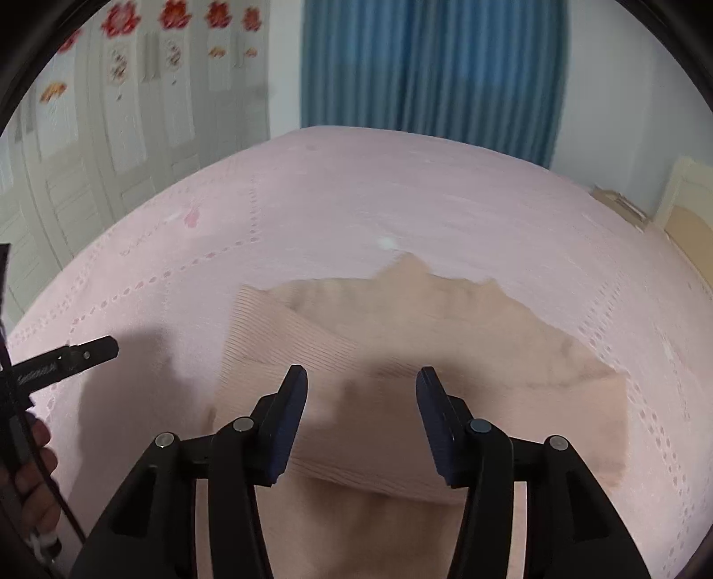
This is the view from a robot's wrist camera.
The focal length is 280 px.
How far away from the viewer does the sweater at pixel (446, 339) sit? A rough figure will do. Spell it out. twenty-six centimetres
How much farther off is pixel (161, 123) than pixel (480, 183)? A rough figure will do. Spell it out. thirty-four centimetres
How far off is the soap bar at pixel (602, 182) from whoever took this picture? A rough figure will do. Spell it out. no soap bar in this image
